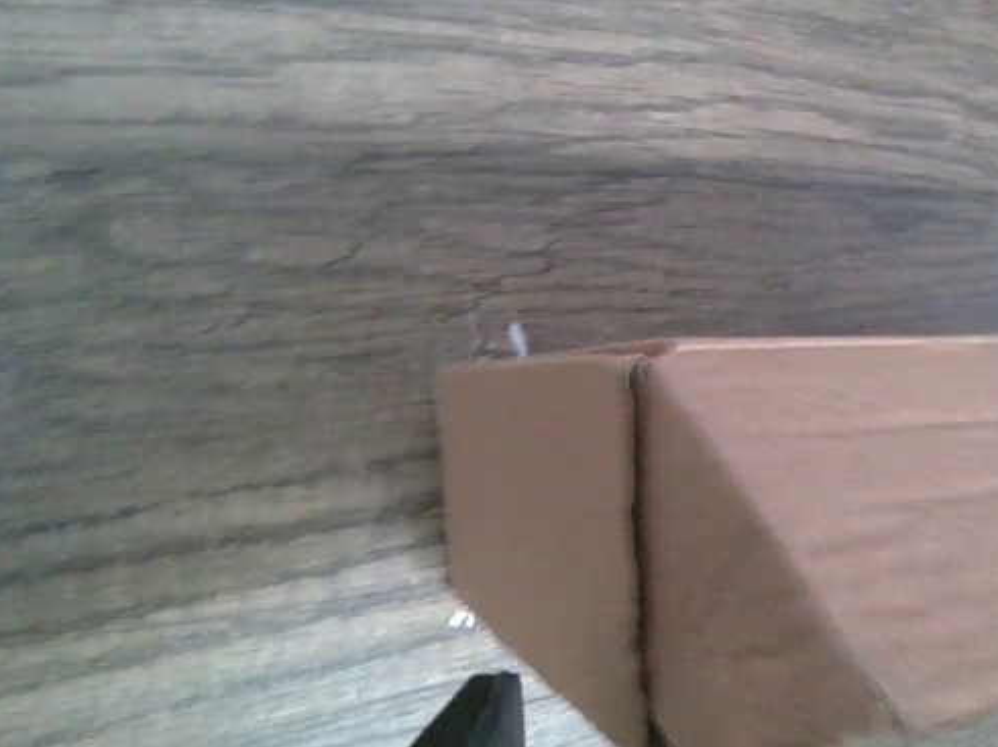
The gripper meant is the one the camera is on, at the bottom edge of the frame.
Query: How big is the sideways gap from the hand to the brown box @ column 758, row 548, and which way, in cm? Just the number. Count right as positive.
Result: 1.4
